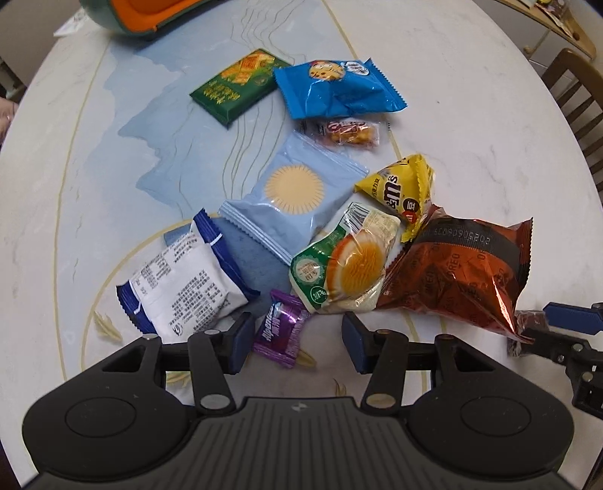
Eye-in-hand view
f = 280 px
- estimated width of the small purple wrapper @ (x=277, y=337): 2.2cm.
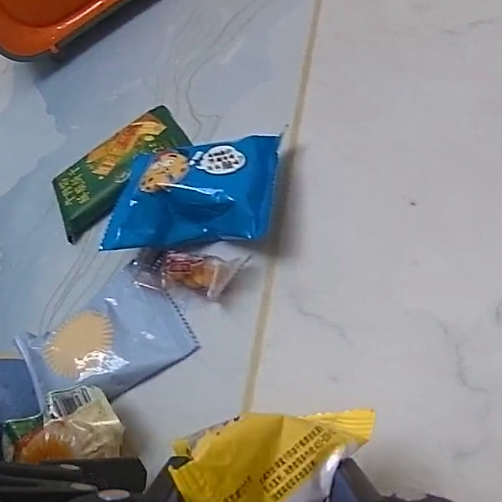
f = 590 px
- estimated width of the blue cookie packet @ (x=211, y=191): 4.7cm.
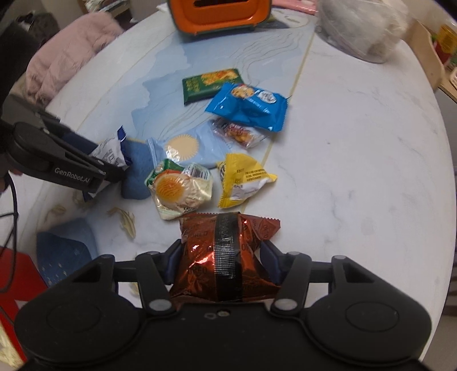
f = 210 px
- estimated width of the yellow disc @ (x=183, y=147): 3.6cm.
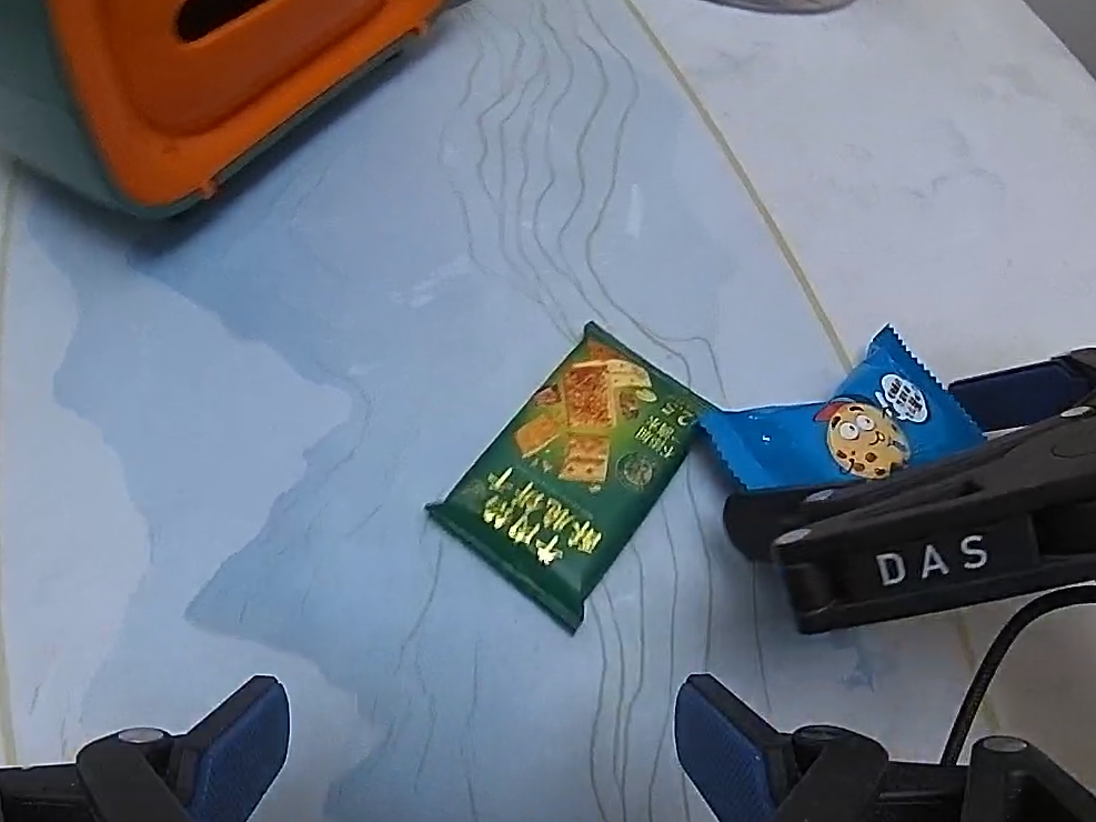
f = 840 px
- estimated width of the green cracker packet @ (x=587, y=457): 4.7cm.
